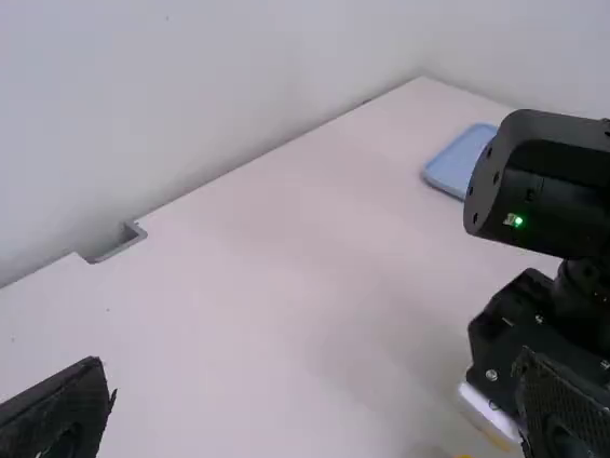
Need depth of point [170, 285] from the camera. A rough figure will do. About 0.41m.
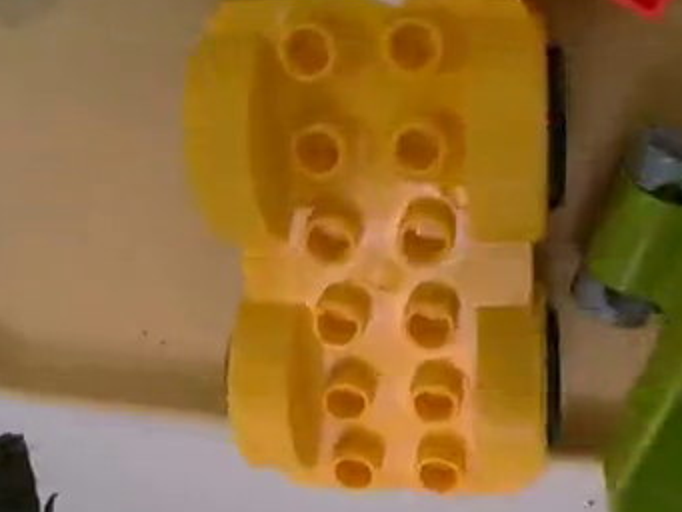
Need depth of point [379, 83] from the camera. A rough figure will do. About 0.12m.
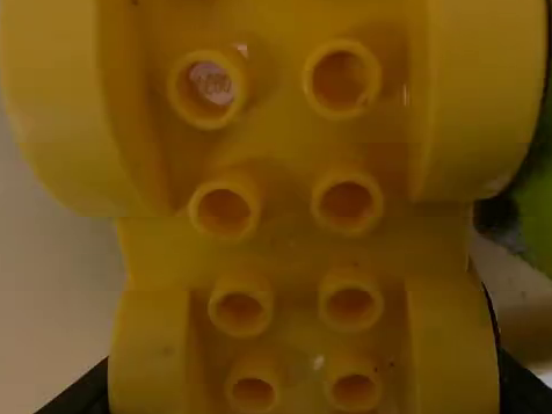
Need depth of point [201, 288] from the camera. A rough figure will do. About 0.07m.
